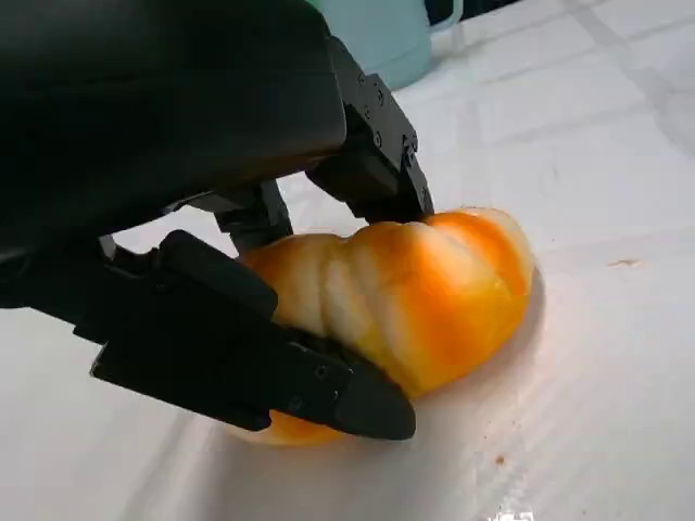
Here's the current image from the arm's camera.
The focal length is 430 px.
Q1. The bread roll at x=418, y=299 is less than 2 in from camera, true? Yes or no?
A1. No.

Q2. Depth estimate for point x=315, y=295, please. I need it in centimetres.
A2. It's about 11.9 cm away.

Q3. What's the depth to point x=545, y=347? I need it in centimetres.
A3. That's 13.1 cm.

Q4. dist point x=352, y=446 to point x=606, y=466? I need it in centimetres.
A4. ~6.9 cm

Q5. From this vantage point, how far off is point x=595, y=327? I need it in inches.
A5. About 5.1 in.

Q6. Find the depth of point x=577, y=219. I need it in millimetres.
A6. Estimated at 167 mm.

